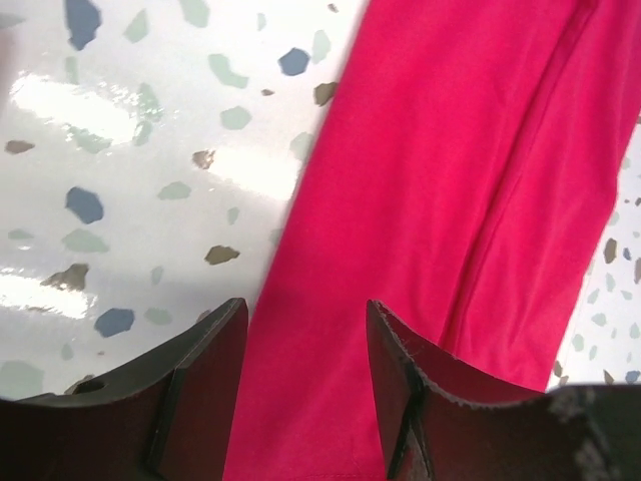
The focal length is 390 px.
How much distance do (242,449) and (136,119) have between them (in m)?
0.162

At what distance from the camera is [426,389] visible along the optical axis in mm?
70

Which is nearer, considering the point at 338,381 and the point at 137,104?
the point at 137,104

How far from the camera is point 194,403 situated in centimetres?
8.7

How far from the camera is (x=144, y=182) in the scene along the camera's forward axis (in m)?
0.168

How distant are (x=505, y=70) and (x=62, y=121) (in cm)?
22.6

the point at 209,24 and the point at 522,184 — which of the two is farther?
the point at 522,184

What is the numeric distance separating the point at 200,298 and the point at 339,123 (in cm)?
10.8

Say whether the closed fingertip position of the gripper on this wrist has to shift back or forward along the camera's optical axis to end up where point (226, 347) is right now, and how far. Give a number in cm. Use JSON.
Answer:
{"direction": "back", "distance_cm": 3.3}

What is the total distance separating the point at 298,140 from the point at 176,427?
146 millimetres

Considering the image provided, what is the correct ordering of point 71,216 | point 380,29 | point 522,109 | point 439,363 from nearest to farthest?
point 439,363
point 71,216
point 380,29
point 522,109

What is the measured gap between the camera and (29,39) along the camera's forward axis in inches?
5.84

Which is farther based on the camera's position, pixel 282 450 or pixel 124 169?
pixel 282 450

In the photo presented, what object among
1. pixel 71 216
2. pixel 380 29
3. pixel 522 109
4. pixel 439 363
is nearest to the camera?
pixel 439 363

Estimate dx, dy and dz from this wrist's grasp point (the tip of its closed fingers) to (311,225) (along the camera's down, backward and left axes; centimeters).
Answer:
(-3.3, -4.7, -0.1)

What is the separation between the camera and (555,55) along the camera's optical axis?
241 millimetres

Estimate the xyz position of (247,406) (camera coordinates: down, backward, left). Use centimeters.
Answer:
(8.0, -19.2, 3.9)

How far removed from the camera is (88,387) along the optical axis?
0.234 feet

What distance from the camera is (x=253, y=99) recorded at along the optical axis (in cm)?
18.2

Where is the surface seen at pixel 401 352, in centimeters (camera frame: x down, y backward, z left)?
(2.6, -9.4, -1.8)

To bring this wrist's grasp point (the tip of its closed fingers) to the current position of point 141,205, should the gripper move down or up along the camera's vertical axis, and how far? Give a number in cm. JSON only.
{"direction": "up", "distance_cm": 4.1}

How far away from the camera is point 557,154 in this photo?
0.804 feet

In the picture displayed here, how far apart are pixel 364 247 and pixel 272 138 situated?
7.2 cm

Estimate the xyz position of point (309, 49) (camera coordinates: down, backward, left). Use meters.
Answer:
(-0.095, -0.190, 0.008)

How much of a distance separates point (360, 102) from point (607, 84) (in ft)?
0.609

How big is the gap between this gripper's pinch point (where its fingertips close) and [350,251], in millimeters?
62

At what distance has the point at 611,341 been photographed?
0.301m
